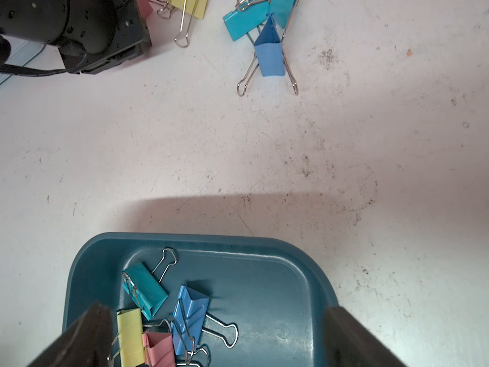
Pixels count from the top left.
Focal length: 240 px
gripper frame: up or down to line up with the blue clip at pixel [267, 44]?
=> To aim directly at the blue clip at pixel [267, 44], the end effector must shift, in its own frame, up.
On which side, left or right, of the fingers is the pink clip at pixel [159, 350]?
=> From the hand's current position, the pink clip at pixel [159, 350] is to the left.
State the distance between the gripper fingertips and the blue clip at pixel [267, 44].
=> Measured at the fingertips, my distance to the blue clip at pixel [267, 44] is 225 millimetres.
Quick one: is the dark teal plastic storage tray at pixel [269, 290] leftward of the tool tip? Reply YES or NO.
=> NO
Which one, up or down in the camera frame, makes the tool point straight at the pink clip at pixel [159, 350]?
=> In the wrist camera image, pointing straight at the pink clip at pixel [159, 350] requires the gripper to move down.
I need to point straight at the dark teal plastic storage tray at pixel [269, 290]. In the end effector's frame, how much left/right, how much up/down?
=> To line the gripper up with the dark teal plastic storage tray at pixel [269, 290] in its own frame, it should move 45 millimetres right and 105 millimetres down.
